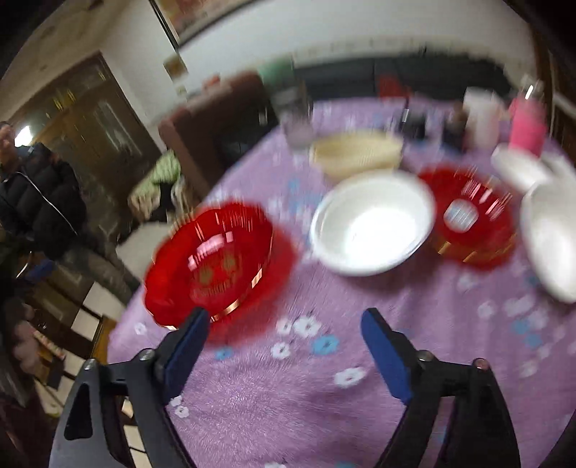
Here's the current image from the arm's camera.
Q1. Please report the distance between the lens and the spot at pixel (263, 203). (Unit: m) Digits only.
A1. 0.371

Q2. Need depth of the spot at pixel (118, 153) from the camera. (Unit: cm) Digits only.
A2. 224.3

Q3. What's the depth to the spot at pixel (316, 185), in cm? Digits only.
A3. 35.7

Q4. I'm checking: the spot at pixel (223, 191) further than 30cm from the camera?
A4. yes

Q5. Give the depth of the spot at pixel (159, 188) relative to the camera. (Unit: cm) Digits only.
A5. 168.1

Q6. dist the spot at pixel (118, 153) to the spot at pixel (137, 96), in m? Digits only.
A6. 0.883

